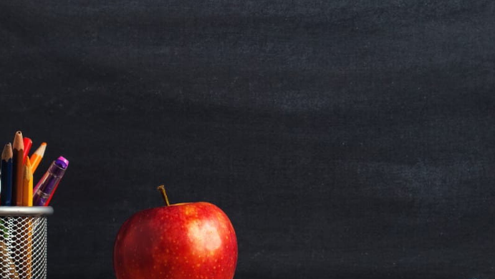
The depth at the red apple at (x=176, y=258) is 76 centimeters.
